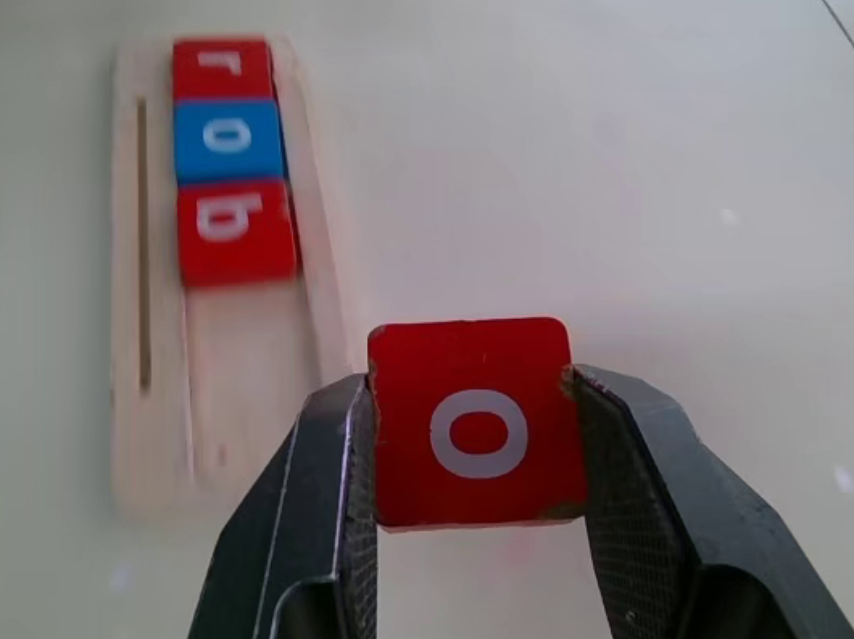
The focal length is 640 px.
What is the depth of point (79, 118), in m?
0.203
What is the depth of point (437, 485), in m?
0.093
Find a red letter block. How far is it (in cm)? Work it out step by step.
Pixel: (477, 432)
Edges: (472, 322), (482, 523)
Size in the image = √((482 − 472)² + (523 − 322)²) = 201 px
Actual size ≈ 3.1 cm
Distance from the camera = focal length × actual size / size in the image = 640 × 3.1 / 201 = 9.9 cm
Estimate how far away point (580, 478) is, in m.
0.092
